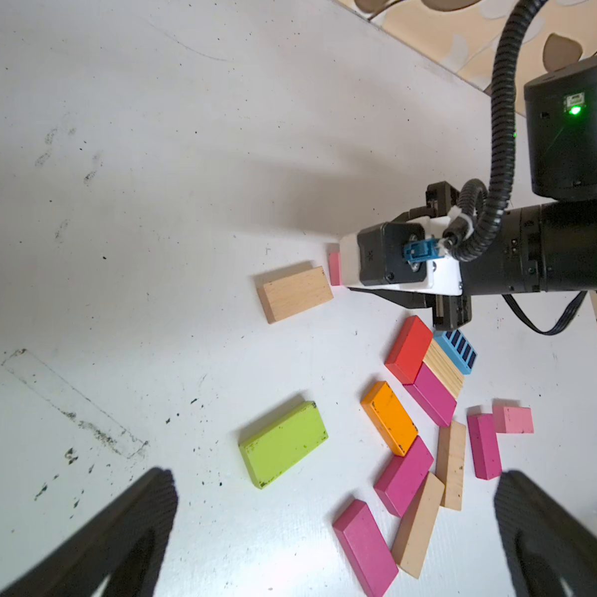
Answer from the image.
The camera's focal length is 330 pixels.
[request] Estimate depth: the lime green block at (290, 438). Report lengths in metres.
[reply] Approximately 0.239 meters
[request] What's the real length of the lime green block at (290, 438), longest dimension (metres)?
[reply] Approximately 0.061 meters
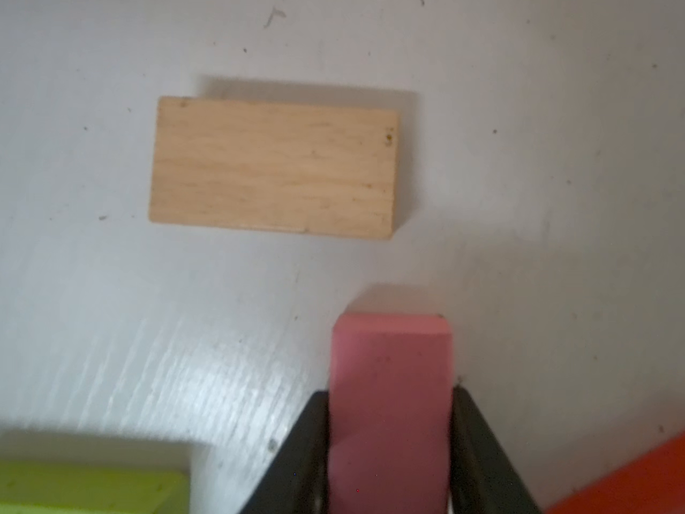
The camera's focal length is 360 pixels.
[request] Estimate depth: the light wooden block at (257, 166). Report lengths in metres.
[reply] Approximately 0.089 meters
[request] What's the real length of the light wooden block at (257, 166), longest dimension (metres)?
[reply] Approximately 0.060 meters
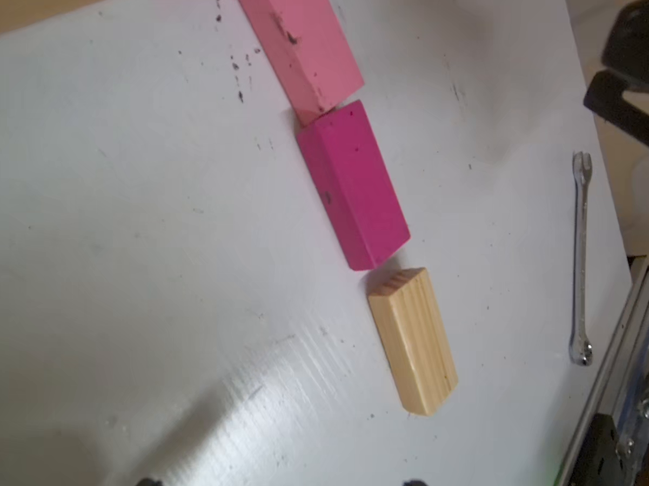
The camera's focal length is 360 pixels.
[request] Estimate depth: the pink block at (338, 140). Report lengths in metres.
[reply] Approximately 0.142 meters
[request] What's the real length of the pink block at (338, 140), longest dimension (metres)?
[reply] Approximately 0.060 meters
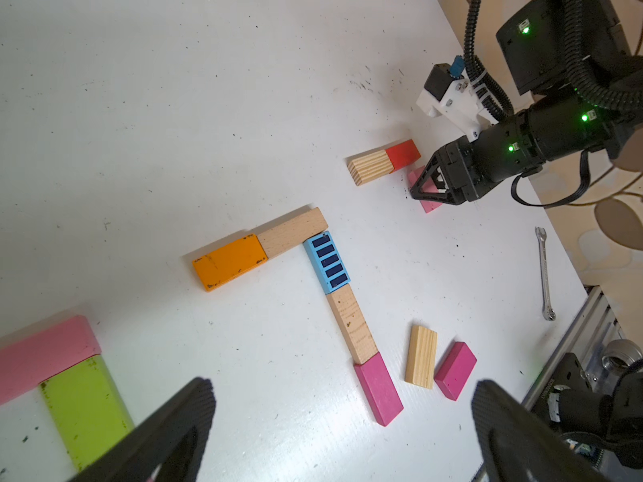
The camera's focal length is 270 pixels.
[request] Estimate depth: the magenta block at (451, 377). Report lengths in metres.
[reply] Approximately 0.317 meters
